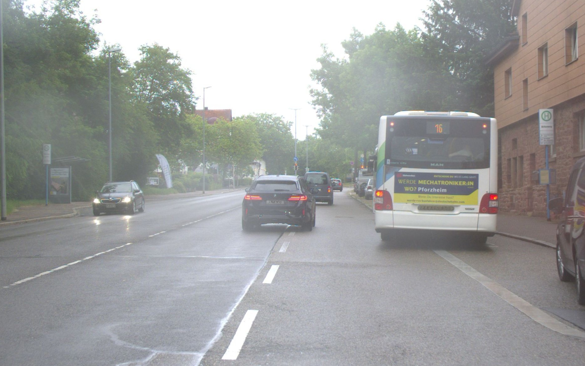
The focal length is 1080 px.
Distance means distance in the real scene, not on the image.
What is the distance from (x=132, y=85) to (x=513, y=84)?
134ft

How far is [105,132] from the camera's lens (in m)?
79.1

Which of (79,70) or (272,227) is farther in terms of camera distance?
(79,70)

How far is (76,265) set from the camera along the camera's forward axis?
56.0ft

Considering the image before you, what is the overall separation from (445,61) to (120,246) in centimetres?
2836

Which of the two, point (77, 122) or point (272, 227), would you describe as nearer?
point (272, 227)

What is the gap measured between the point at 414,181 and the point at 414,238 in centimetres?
116

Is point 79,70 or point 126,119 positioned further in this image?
point 126,119

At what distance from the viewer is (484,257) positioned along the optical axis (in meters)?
20.2

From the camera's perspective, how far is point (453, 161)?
21904mm

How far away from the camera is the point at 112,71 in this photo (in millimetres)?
79267

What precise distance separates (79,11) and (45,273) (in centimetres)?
4578

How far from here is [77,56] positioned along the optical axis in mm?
65296

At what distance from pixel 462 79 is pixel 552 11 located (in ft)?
33.6

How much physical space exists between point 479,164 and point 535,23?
18.8 metres

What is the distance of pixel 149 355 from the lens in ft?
29.7

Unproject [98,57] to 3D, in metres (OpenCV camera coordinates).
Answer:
(-13.69, -8.78, 75.71)

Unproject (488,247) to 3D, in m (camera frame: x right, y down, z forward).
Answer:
(4.16, 1.35, 22.85)

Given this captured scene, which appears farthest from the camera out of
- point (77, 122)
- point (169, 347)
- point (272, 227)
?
point (77, 122)

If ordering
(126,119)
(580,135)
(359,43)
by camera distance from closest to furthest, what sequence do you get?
(580,135) < (359,43) < (126,119)

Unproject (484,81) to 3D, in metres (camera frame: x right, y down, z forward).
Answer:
(8.11, -4.25, 45.55)

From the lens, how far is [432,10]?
4788 centimetres

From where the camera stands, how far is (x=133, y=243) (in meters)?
22.9
